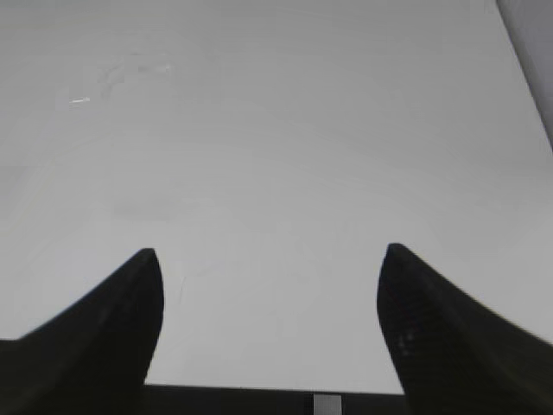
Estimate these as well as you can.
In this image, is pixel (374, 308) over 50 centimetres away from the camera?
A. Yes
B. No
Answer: B. No
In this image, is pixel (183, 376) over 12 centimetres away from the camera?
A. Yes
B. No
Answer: A. Yes
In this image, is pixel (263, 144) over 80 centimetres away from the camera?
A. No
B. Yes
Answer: A. No
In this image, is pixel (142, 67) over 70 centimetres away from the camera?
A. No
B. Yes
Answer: A. No
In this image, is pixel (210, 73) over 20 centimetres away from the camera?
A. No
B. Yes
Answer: B. Yes
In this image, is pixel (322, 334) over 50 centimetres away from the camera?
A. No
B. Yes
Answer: A. No
